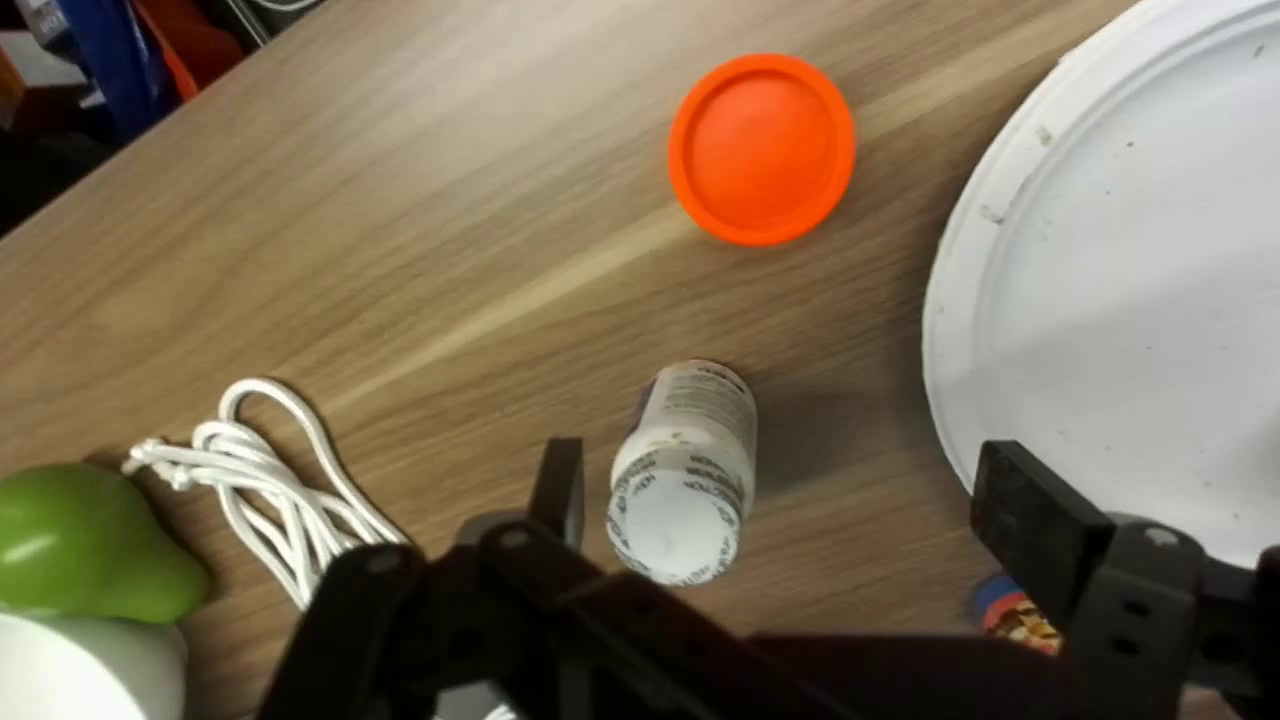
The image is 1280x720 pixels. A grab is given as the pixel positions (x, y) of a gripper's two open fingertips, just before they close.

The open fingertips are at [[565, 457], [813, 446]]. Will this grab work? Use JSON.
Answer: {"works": true}

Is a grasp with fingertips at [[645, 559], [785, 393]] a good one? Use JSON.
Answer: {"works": true}

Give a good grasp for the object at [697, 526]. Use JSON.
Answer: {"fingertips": [[588, 443], [788, 495]]}

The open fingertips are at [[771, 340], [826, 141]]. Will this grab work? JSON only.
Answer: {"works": false, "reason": "finger_hits_object"}

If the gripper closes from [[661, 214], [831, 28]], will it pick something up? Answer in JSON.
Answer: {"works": true}

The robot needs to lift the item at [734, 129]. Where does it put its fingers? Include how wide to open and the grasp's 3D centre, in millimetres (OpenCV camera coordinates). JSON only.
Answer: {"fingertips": [[650, 111], [877, 175]], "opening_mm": 72, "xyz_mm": [37, -68, 226]}

